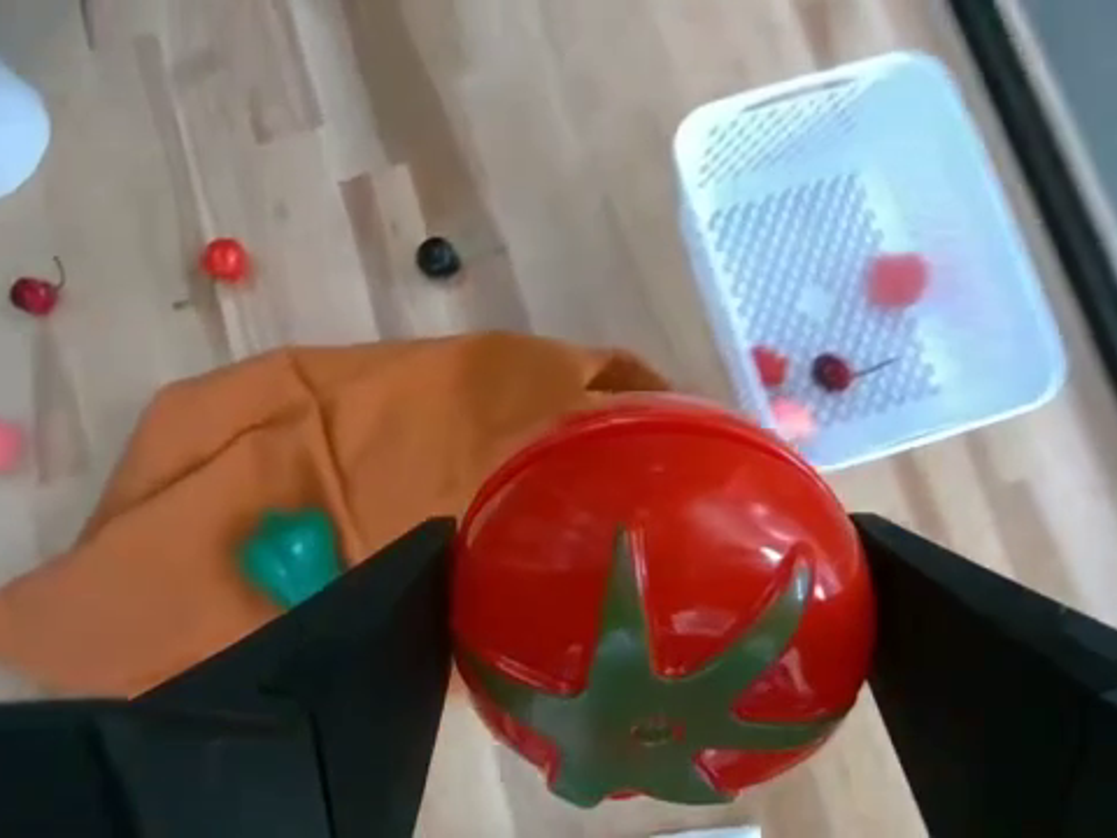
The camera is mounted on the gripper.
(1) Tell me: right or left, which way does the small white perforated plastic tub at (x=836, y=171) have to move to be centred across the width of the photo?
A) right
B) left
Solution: B)
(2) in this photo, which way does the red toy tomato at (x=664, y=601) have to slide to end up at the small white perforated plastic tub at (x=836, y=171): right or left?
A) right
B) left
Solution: A)
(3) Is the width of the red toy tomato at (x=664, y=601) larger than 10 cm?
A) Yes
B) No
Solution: B)
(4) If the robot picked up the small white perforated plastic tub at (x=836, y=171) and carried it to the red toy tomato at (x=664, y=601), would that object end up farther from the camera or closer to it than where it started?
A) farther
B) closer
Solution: B)
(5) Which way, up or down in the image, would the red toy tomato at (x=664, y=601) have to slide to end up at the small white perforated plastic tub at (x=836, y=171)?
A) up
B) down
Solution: A)
